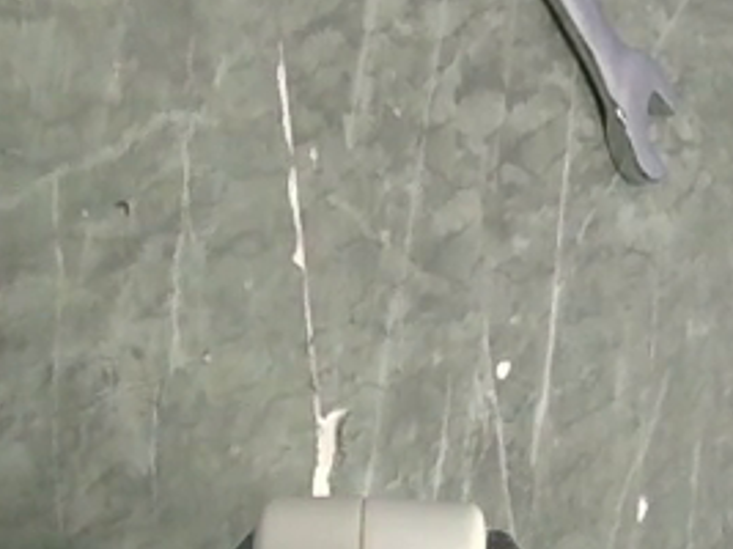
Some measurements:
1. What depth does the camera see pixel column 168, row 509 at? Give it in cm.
Approximately 23.4 cm.
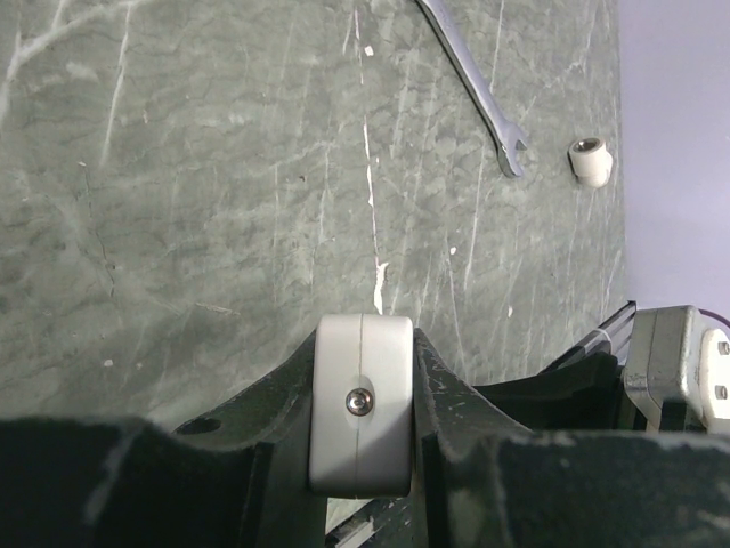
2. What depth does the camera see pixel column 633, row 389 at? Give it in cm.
Approximately 18.5 cm.
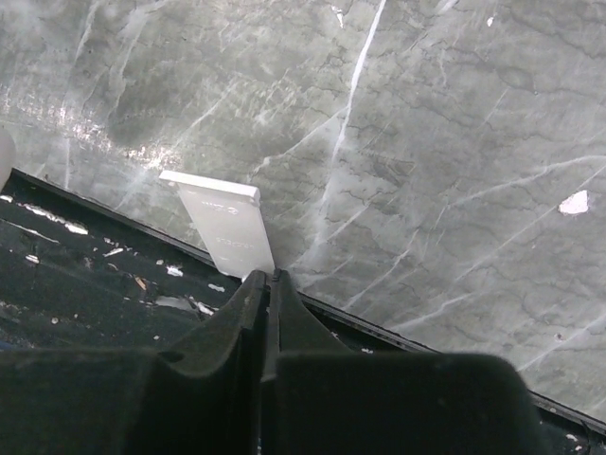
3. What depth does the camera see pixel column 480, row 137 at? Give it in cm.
Approximately 13.7 cm.
